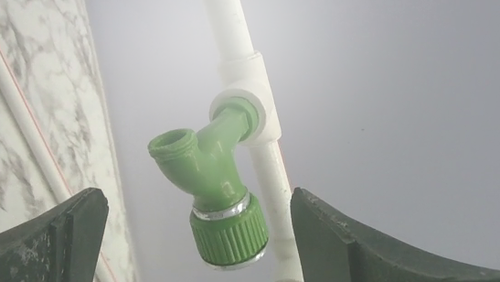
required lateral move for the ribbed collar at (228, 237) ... right
